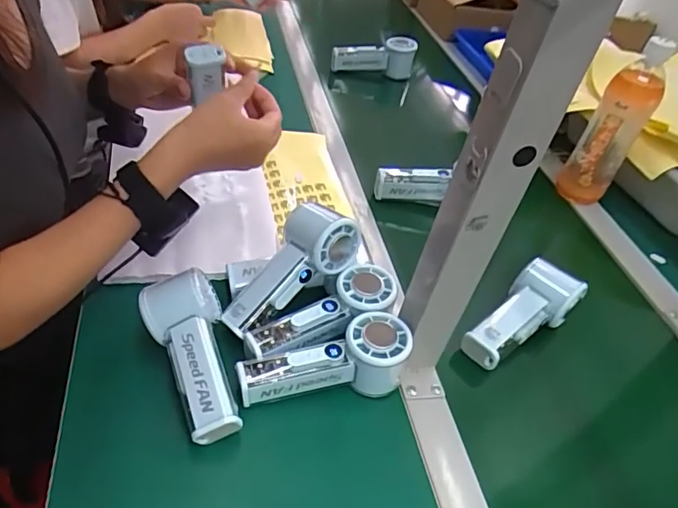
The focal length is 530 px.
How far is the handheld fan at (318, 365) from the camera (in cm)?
47.1
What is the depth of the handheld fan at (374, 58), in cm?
97.6
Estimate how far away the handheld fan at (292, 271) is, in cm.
51.6
